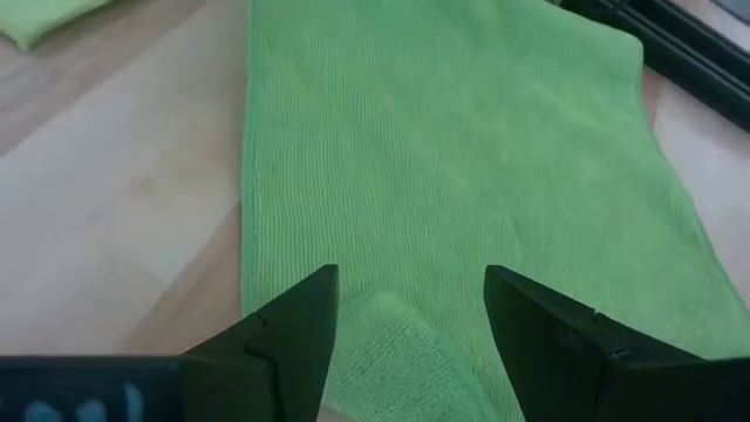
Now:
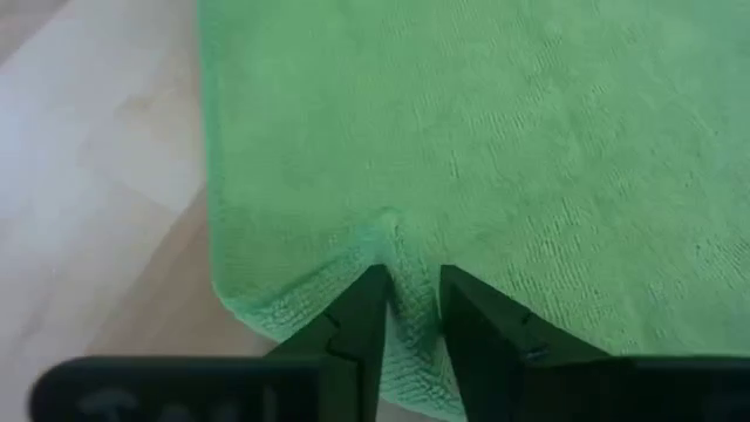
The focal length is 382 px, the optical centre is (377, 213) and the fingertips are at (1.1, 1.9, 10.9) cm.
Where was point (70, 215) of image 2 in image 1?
[67, 281]
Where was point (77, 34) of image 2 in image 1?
[91, 122]
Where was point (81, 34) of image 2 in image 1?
[94, 123]
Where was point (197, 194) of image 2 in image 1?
[185, 269]
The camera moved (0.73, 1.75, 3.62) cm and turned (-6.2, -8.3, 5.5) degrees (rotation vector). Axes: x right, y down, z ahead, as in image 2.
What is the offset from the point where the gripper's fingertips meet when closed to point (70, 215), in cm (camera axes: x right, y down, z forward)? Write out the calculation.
Same point in image 1: (67, 281)
Lens distortion: small
Corrected for the turn = (67, 281) rotated by (6.2, 8.3, -5.5) degrees = (158, 258)
Shift in x = 158 - 70 = 88 px
Pixels from centre = 158 - 377 = -219 px
Depth = (focal length · move right - pixels from centre · move ahead) / shift = (382 · 0.73 - (-219) · 3.62) / 88 = (278.86 - (-792.78)) / 88 = 1071.64 / 88 = 12.2 cm
Right of the camera = (x - centre x) · depth / focal length = (70 - 377) · 12.2 / 382 = -9.8 cm
Down from the camera = (y - centre y) · depth / focal length = (215 - 213) · 12.2 / 382 = 0.1 cm
From the fingertips = (right, down, depth) - fingertips = (-9.8, 0.1, 12.2) - (1.1, 1.9, 10.9) = (-10.9, -1.8, 1.3) cm
Between the fingers? no
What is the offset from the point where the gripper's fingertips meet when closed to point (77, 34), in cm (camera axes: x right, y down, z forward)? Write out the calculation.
Same point in image 1: (91, 122)
Lens distortion: small
Corrected for the turn = (91, 122) rotated by (6.2, 8.3, -5.5) degrees = (155, 112)
Shift in x = 155 - 77 = 78 px
Pixels from centre = 155 - 377 = -222 px
Depth = (focal length · move right - pixels from centre · move ahead) / shift = (382 · 0.73 - (-222) · 3.62) / 78 = (278.86 - (-803.64)) / 78 = 1082.5 / 78 = 13.9 cm
Right of the camera ≈ -11.1 cm
Down from the camera ≈ -6.6 cm
From the fingertips = (right, down, depth) - fingertips = (-11.1, -6.6, 13.9) - (1.1, 1.9, 10.9) = (-12.2, -8.5, 3.0) cm
Between the fingers? no
